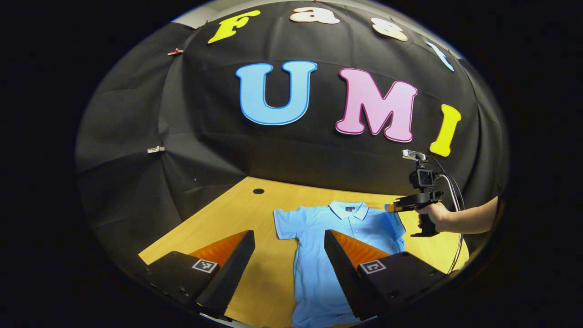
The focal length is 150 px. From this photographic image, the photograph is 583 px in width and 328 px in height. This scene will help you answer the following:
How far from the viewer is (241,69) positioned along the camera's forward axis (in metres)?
0.47

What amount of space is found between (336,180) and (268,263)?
49.9 cm

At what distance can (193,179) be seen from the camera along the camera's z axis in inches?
25.66

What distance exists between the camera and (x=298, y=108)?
0.51 meters

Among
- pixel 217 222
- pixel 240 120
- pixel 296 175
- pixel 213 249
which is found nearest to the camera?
pixel 213 249

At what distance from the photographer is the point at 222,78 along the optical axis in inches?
19.45

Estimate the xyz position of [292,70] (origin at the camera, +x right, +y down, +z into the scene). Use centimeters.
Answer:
(0.8, -42.6, 44.5)

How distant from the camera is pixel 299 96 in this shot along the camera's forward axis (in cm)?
49.0

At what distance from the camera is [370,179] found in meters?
0.61

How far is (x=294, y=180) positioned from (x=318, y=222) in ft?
0.98

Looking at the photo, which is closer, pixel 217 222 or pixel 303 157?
pixel 217 222

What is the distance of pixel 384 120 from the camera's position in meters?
0.46

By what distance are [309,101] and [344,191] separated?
495 millimetres

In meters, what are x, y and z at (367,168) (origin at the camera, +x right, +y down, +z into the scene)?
(0.345, 0.005, 0.587)

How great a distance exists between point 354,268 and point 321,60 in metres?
0.64

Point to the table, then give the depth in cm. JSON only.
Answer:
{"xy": [227, 214], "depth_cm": 46.3}

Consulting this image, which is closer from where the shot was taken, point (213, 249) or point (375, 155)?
point (213, 249)

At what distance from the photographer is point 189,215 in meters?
0.64
